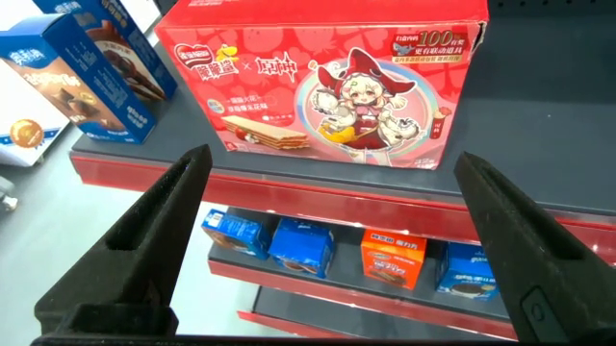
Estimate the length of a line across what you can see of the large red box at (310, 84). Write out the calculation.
Real size ≈ 22.3 cm
Opposite edges: (188, 84), (462, 84)
Size in pixels = 462 - 188 = 274 px
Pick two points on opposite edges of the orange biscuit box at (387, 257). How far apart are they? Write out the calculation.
Real size ≈ 10.0 cm
Opposite edges: (362, 252), (421, 264)
Size in pixels = √((421 - 362)² + (264 - 252)²) = 60 px
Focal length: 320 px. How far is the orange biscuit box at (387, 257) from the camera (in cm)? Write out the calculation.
Depth = focal length · real size / size in pixels = 320 · 10.0 / 60 = 53.3 cm
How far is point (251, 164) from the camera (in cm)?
34.1
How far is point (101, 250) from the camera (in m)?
0.078
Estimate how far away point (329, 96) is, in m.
0.245
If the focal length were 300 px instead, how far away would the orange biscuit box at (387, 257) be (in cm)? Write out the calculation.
Depth = focal length · real size / size in pixels = 300 · 10.0 / 60 = 50.0 cm
